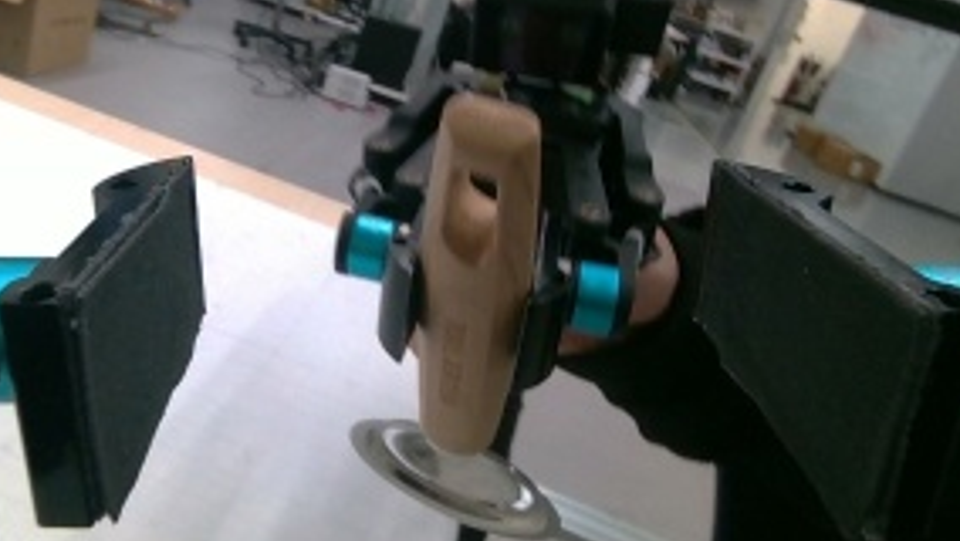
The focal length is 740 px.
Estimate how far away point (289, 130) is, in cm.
283.6
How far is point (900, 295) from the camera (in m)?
0.067
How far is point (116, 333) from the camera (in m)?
0.075
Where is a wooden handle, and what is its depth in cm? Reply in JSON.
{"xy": [481, 228], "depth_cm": 13.3}
